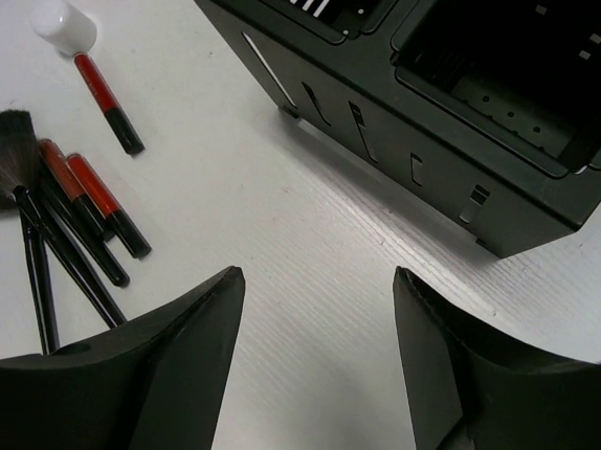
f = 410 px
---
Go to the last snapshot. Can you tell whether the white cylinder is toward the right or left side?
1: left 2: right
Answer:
1
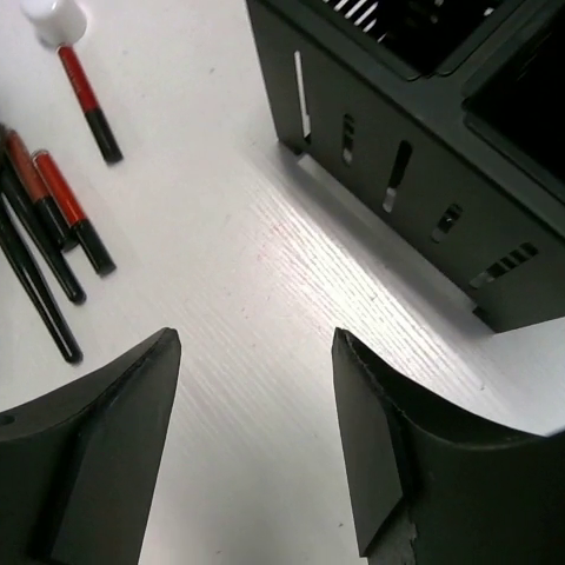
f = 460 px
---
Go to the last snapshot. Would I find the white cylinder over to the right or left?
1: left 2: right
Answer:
1
